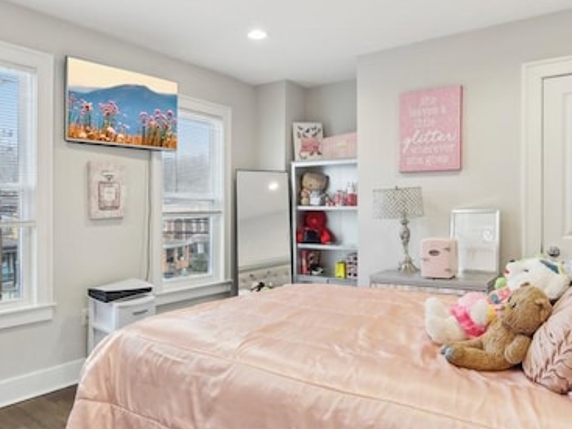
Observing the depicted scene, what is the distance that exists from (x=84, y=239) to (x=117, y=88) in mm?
1163

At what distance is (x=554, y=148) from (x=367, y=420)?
9.09 feet

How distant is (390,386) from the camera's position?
125 centimetres

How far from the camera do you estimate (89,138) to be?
3.15m

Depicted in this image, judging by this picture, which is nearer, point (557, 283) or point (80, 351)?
point (557, 283)

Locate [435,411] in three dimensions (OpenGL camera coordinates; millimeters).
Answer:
(357, -476, -1141)

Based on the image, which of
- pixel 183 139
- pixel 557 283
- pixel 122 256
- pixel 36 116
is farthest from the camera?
pixel 183 139

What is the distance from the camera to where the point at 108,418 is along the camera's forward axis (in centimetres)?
166

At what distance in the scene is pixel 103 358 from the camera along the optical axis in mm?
1737

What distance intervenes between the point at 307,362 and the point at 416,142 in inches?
106

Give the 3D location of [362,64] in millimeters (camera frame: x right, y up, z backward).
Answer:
(639, 1287, -3965)

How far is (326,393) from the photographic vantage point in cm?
127

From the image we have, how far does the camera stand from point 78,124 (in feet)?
10.1

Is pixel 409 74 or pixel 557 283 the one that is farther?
pixel 409 74

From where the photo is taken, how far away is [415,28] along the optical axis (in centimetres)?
341

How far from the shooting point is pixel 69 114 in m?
3.03

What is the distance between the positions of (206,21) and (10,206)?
182 centimetres

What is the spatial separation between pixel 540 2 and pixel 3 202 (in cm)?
365

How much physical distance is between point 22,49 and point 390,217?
2.86 meters

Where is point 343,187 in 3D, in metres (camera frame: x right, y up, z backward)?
(0.58, 0.28, -4.76)

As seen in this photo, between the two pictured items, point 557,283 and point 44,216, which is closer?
point 557,283

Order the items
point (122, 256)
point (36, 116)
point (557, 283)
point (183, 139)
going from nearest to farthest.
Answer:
point (557, 283)
point (36, 116)
point (122, 256)
point (183, 139)

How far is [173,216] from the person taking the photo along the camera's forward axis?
13.0 ft
